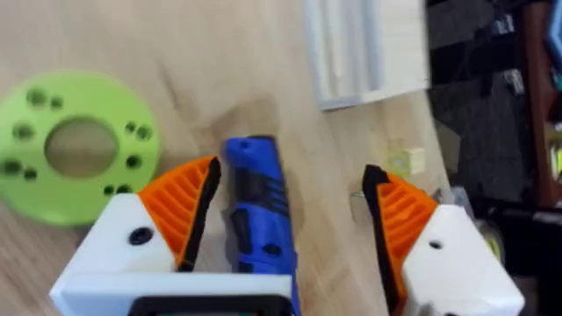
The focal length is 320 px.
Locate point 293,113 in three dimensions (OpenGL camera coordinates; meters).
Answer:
(0.008, 0.037, -0.302)

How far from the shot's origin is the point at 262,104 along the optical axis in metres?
0.28

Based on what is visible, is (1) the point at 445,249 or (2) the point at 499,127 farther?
(2) the point at 499,127

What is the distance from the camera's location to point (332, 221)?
1.100ft

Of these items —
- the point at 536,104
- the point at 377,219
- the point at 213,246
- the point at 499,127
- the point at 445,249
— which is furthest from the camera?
the point at 499,127

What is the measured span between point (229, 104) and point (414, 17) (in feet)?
0.67

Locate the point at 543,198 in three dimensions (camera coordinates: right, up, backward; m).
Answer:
(0.849, -0.150, -1.055)

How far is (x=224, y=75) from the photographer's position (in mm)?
258

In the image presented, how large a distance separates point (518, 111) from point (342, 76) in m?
3.17

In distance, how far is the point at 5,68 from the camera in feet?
0.59

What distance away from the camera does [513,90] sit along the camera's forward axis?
2.71 meters

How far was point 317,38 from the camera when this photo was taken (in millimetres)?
301

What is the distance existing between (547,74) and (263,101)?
1.13 metres

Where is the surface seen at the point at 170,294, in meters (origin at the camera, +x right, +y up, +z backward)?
(-0.039, -0.049, -0.110)

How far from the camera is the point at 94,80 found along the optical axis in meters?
0.19

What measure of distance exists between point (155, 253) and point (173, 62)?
0.488 feet

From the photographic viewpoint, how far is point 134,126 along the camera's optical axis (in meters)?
0.21

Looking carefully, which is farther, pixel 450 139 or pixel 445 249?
pixel 450 139

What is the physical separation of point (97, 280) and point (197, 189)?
68 millimetres

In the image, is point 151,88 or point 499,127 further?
point 499,127

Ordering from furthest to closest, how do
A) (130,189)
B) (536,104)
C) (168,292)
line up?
(536,104), (130,189), (168,292)

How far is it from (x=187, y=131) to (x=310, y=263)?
0.580 feet

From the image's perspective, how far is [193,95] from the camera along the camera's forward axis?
245 mm
